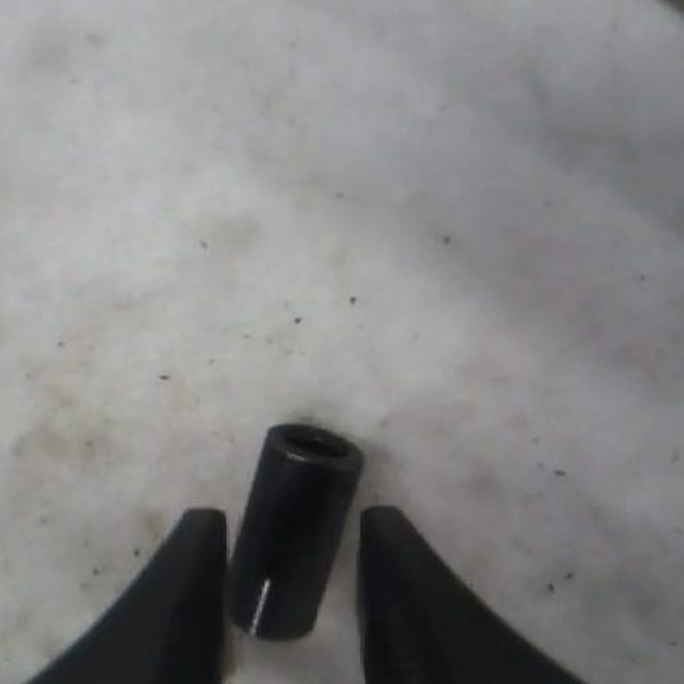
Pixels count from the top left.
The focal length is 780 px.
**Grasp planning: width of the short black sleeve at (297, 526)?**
I'd estimate 17 millimetres.

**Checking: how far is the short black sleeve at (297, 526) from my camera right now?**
Somewhere near 132 millimetres.

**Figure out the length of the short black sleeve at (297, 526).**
Approximately 37 millimetres.

